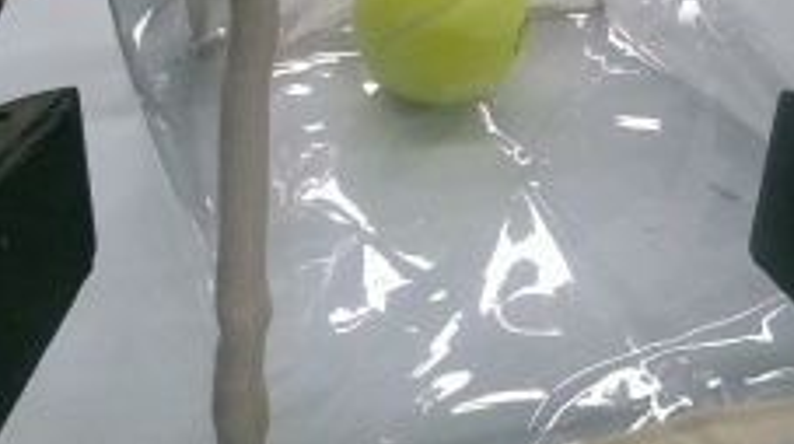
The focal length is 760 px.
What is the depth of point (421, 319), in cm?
20.2
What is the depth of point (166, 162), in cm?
26.5
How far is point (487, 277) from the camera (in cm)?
21.5
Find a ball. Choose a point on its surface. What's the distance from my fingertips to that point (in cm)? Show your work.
Where the fingertips would meet: at (410, 125), depth ~ 11.2 cm
Ball: at (442, 12), depth ~ 27.0 cm
Ahead = object depth - fingertip depth = 27.0 - 11.2 = 15.8 cm
Right of the fingertips ~ 2.5 cm
Down from the fingertips ~ -3.8 cm
Straight-line distance = sqrt(ahead**2 + right**2 + down**2) = sqrt(15.8**2 + 2.5**2 + (-3.8)**2) = 16.4 cm
